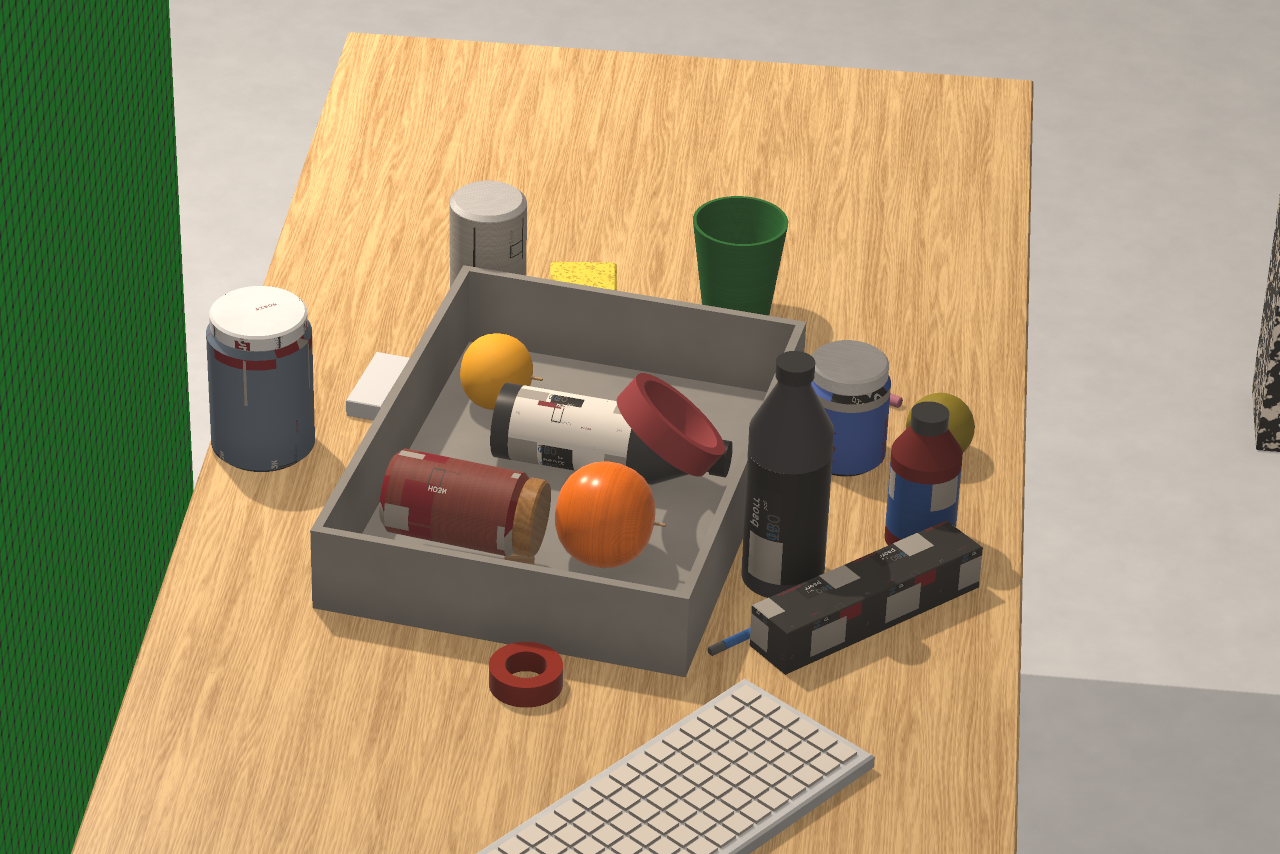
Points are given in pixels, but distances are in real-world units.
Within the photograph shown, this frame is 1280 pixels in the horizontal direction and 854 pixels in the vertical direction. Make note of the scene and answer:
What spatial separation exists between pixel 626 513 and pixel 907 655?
0.244 meters

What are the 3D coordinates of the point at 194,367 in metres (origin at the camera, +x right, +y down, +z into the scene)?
(-0.537, -0.072, 4.507)

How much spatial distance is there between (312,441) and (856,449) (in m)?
0.447

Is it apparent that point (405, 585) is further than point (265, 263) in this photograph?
No

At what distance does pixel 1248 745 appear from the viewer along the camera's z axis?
3968mm

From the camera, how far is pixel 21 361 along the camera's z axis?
3.180 m

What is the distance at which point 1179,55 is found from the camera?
5.214 m

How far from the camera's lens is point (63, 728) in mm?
3461

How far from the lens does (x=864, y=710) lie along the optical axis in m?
2.823

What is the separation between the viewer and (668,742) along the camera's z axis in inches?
108.63

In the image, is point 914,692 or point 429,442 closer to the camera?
point 914,692

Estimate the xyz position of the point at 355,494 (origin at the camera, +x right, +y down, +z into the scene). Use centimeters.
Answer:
(-22.4, 5.3, 294.8)

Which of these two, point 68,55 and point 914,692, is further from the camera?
point 68,55

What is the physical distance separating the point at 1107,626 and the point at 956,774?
139.8 cm

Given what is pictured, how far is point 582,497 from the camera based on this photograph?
2910 mm

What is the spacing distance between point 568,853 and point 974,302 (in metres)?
0.840

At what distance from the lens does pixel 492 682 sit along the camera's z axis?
9.254 feet
